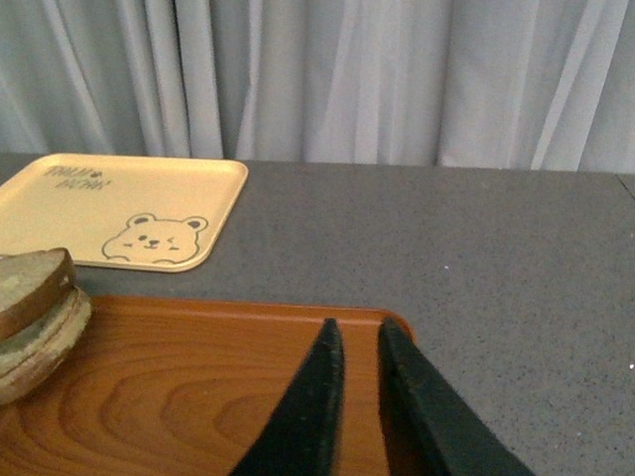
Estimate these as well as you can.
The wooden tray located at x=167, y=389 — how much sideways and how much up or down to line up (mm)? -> 125 mm to the left, 227 mm down
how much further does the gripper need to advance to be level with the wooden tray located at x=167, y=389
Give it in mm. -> 182 mm
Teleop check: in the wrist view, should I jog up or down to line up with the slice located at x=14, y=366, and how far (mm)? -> 168 mm down
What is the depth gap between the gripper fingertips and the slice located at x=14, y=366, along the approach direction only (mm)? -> 148 mm
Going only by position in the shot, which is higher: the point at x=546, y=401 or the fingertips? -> the fingertips
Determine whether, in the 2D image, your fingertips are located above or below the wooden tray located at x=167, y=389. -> above
